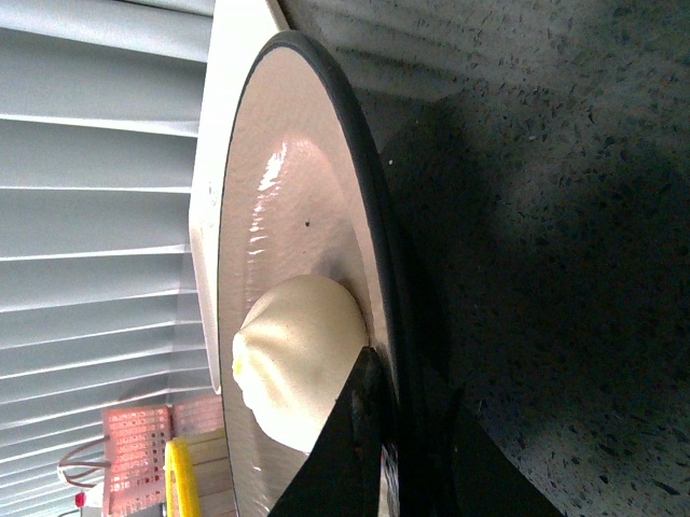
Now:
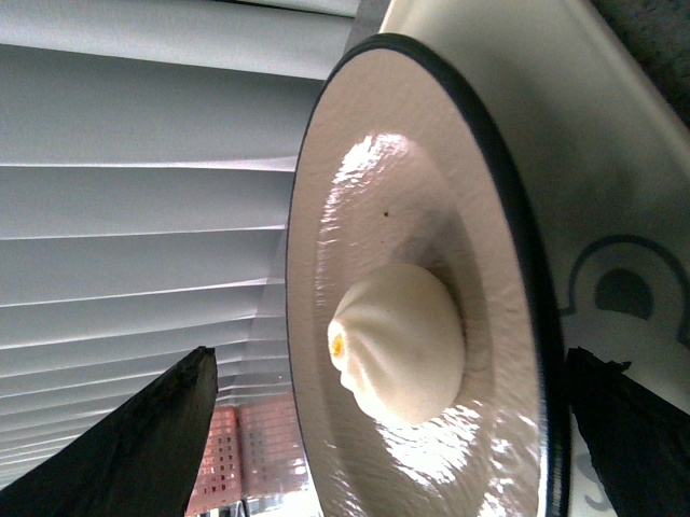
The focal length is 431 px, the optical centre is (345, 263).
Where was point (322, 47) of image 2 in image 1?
[198, 37]
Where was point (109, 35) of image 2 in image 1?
[52, 19]
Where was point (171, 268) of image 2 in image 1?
[99, 232]
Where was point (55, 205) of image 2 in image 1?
[3, 160]
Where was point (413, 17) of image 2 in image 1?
[226, 1]
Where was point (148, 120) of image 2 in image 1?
[79, 87]
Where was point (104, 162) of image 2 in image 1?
[45, 115]
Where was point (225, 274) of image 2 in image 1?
[146, 238]
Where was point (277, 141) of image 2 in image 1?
[174, 107]
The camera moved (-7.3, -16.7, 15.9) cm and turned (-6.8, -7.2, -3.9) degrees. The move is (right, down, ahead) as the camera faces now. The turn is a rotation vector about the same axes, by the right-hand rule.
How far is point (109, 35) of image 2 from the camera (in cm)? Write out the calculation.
Match in image 1: (52, 19)
Lens distortion: small
Corrected for the turn = (52, 19) rotated by (6.8, 7.2, 3.9) degrees = (125, -50)
Disparity in y = -50 − 35 = -85 px
Pixels from centre = -50 − 263 = -313 px
Depth = (focal length × move down − pixels from centre × move ahead) / disparity = (431 × (-16.7) − (-313) × 15.9) / (-85) = (-7197.7 − (-4976.7)) / (-85) = -2221 / (-85) = 26.1 cm
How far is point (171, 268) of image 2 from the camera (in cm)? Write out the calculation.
Match in image 1: (99, 232)
Lens distortion: small
Corrected for the turn = (99, 232) rotated by (6.8, 7.2, 3.9) degrees = (167, 169)
Disparity in y = 169 − 268 = -99 px
Pixels from centre = 169 − 263 = -94 px
Depth = (focal length × move down − pixels from centre × move ahead) / disparity = (431 × (-16.7) − (-94) × 15.9) / (-99) = (-7197.7 − (-1494.6)) / (-99) = -5703.1 / (-99) = 57.6 cm
